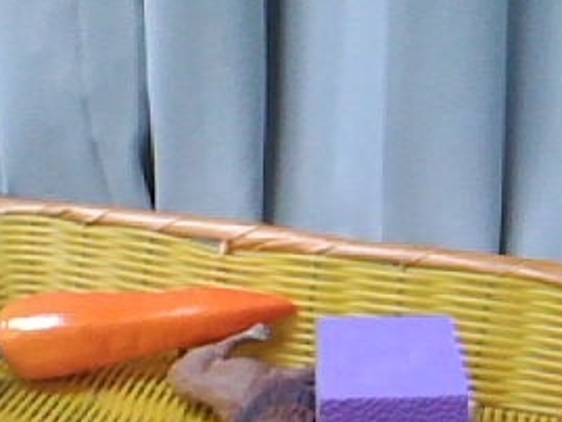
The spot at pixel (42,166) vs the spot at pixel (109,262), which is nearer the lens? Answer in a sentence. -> The spot at pixel (109,262) is nearer.
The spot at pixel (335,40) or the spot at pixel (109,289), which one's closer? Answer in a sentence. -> It looks like the spot at pixel (109,289) is nearer.
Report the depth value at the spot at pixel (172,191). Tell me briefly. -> Somewhere near 70.6 cm.
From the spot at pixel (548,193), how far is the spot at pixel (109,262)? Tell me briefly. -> Roughly 29.5 cm.
